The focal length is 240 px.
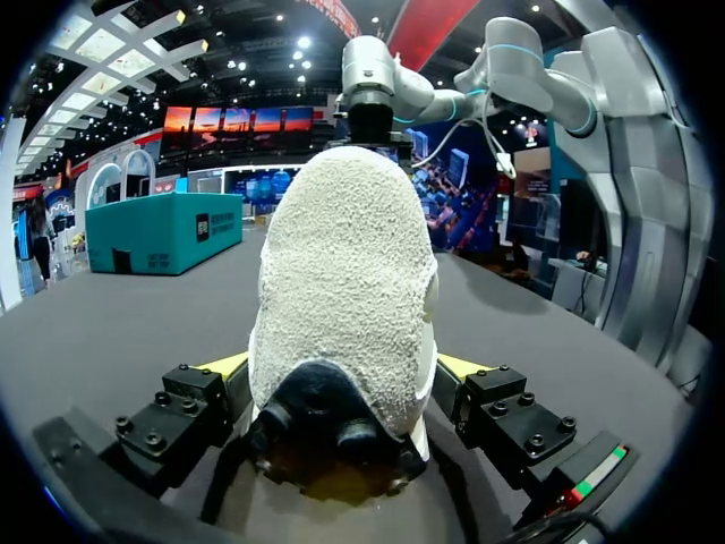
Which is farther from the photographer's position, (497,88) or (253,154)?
(253,154)

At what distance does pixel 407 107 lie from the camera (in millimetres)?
412

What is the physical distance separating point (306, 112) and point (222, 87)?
2344mm

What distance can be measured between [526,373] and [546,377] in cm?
2.1

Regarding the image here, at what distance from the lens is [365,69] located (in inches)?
12.20

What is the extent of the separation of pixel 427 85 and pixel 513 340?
1.664ft

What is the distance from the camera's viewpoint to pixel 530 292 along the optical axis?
0.334 meters

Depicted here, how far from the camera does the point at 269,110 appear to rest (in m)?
4.567

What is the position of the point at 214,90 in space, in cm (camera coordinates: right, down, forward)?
(-341.3, -441.6, 382.0)

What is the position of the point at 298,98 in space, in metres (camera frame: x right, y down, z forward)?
(-1.361, -4.196, 4.593)

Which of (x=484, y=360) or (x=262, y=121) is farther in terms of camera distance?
(x=262, y=121)

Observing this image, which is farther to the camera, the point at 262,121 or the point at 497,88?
the point at 262,121

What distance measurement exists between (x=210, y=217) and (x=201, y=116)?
6.165 m

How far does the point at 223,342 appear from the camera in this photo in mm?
177

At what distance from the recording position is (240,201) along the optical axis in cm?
61.7

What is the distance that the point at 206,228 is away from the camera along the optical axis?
428 millimetres

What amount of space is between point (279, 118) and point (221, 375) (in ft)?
20.397

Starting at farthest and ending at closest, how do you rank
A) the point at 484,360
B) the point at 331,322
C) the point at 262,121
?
the point at 262,121 → the point at 484,360 → the point at 331,322

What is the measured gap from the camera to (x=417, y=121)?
51.0cm

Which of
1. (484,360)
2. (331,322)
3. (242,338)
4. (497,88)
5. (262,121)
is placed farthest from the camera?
(262,121)

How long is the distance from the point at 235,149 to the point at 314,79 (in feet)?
8.237

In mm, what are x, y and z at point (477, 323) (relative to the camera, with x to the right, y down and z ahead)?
(134, 57, 234)

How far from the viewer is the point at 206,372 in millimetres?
67
